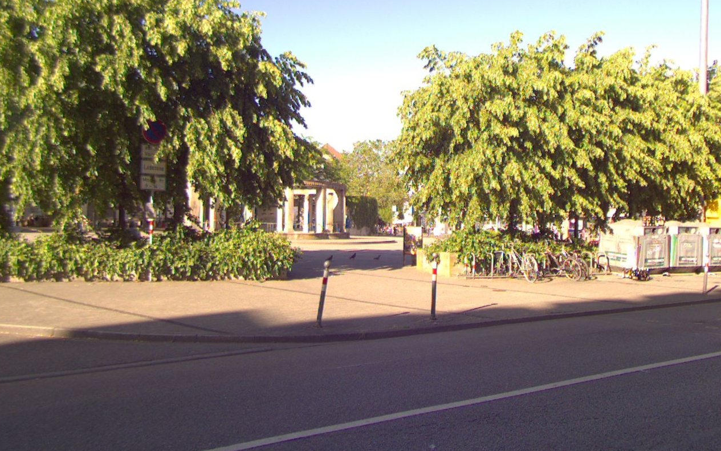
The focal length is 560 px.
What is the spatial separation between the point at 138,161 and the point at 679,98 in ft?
56.0

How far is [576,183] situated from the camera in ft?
57.5

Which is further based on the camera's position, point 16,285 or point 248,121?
point 248,121

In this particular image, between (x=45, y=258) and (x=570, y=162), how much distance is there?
1422cm

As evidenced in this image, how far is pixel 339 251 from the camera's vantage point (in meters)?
22.6

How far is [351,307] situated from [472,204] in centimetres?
690

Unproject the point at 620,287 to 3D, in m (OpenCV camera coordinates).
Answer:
(6.26, 1.42, 13.24)

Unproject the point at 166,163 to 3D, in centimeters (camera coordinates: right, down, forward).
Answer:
(-477, -147, 1407)

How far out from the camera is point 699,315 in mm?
9612

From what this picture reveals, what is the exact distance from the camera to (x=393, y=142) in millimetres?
16866

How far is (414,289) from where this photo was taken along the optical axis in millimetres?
12162

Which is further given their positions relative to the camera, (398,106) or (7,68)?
(398,106)

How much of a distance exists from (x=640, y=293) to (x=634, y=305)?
1.27 metres

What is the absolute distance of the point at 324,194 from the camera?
35.0m

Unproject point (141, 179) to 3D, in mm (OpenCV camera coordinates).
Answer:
(-5064, -1036, 13262)

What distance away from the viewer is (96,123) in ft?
40.5

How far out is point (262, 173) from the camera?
1351 cm

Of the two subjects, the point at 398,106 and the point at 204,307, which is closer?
the point at 204,307

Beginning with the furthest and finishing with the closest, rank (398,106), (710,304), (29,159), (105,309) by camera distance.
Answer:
(398,106) > (29,159) > (710,304) > (105,309)

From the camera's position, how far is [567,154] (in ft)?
51.7

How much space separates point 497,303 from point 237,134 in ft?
22.5

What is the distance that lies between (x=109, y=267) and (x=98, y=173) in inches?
82.2

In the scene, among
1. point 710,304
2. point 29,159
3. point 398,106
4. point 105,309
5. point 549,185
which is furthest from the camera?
point 398,106
